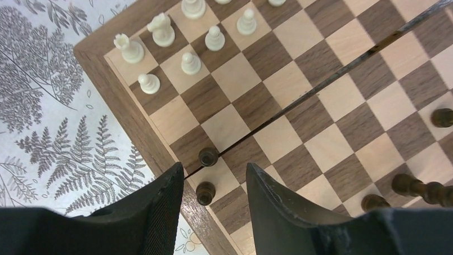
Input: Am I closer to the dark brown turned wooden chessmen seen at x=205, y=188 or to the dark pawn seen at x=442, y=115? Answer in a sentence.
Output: Among the dark brown turned wooden chessmen seen at x=205, y=188 and the dark pawn seen at x=442, y=115, the end effector's fingertips are closer to the dark brown turned wooden chessmen.
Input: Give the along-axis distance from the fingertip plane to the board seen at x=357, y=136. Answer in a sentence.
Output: The forward distance from the fingertips along the gripper's pointing direction to the board seen at x=357, y=136 is 4.6 centimetres.
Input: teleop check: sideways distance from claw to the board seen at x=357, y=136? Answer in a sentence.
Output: The TCP must translate sideways to align with the board seen at x=357, y=136, by 11.6 centimetres right.
